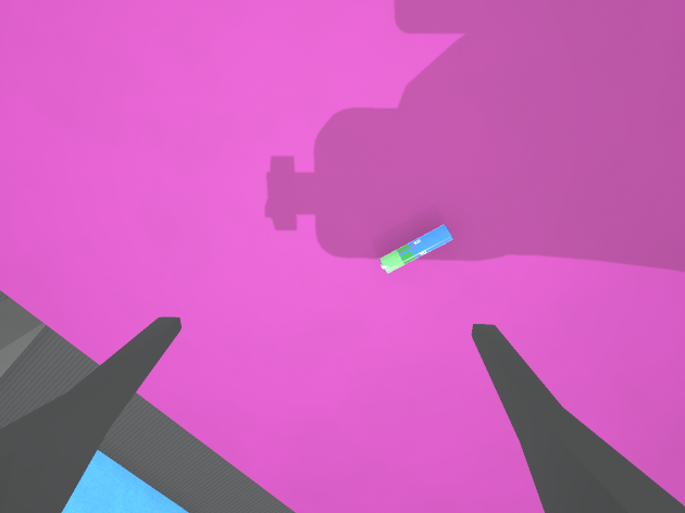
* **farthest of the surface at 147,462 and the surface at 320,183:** the surface at 147,462
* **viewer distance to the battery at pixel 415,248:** 8 inches
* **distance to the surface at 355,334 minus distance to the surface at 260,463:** -2 inches
